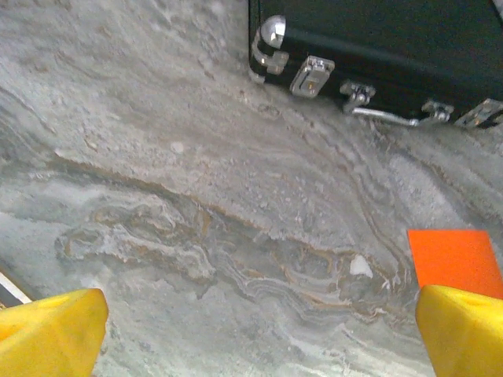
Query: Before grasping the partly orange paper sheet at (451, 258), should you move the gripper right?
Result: yes
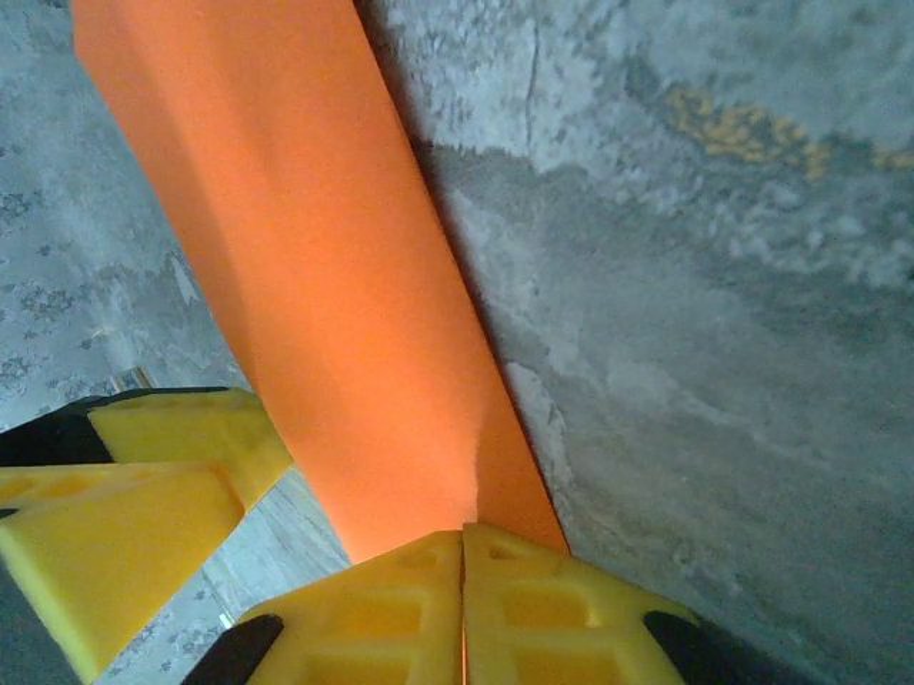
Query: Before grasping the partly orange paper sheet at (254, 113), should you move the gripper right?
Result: no
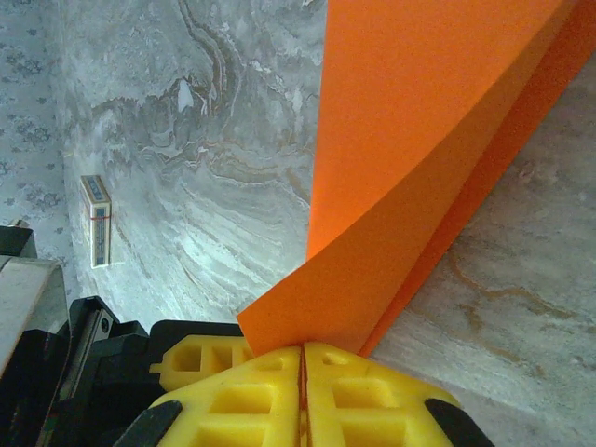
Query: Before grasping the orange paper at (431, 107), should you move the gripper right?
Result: yes
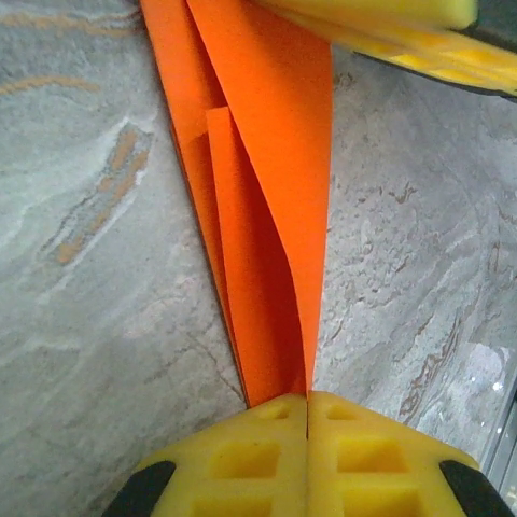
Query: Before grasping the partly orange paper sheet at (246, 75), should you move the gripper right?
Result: no
